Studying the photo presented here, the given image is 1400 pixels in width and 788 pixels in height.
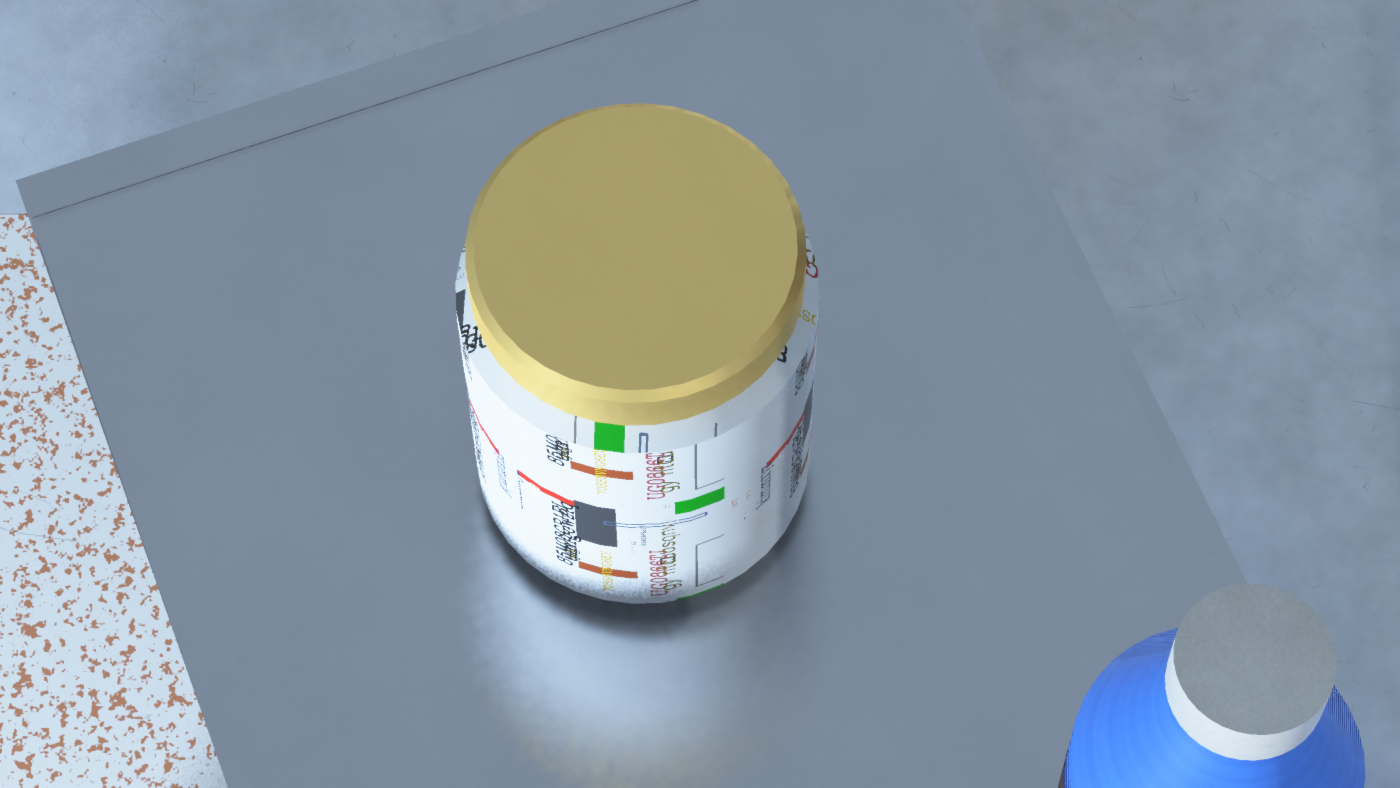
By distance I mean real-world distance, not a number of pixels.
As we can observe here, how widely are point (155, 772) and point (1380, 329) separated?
128.9 cm

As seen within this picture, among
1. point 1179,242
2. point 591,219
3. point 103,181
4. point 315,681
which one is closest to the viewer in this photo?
point 591,219

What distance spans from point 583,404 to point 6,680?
0.881 meters

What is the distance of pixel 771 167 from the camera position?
77.0 centimetres

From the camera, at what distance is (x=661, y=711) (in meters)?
0.828

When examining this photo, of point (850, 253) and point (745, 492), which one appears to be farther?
point (850, 253)

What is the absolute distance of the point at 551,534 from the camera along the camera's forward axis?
812mm

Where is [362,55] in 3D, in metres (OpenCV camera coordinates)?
(-0.258, -0.259, 2.697)

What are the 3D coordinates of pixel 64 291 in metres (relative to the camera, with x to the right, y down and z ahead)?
(-0.158, -0.026, 0.879)

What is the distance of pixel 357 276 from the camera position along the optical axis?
34.66 inches

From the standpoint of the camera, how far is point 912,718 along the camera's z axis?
0.827 meters

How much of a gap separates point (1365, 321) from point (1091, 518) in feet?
5.866

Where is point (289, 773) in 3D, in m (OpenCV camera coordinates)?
(-0.096, 0.088, 0.822)

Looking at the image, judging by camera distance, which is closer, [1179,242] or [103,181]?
[103,181]

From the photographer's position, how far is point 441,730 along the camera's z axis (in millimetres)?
826

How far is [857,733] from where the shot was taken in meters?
0.826

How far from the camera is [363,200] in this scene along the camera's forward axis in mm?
890

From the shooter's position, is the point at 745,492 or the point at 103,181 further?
the point at 103,181

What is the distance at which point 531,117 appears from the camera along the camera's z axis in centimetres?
90.1

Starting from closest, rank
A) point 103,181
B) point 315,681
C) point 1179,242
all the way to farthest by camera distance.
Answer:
point 315,681
point 103,181
point 1179,242

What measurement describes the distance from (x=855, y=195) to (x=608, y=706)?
0.151m

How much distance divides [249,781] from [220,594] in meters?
0.048
